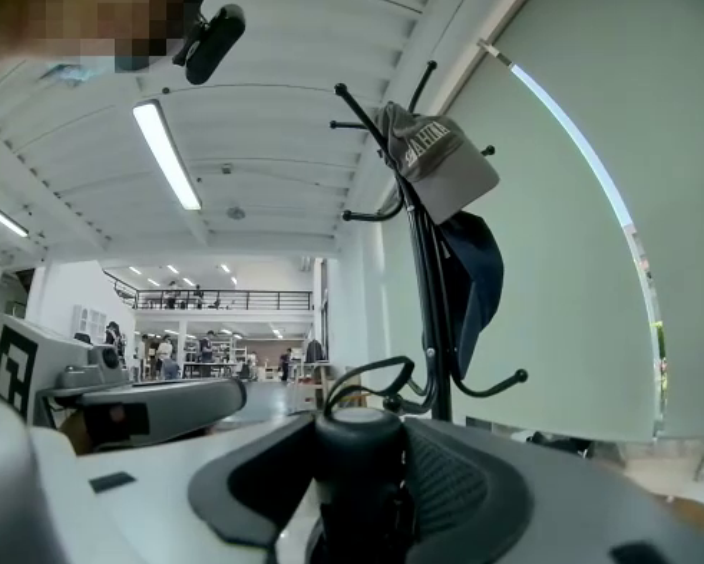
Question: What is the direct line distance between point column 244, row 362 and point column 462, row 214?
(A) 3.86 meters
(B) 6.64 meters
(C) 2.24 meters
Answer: (A)

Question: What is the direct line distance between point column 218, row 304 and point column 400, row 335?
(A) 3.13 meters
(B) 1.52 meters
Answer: (A)

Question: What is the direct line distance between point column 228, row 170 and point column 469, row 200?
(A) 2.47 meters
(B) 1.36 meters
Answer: (A)

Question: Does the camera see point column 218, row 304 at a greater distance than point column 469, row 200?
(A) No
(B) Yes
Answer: (B)

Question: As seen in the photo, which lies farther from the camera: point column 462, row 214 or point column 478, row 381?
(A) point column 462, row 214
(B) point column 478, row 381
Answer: (B)

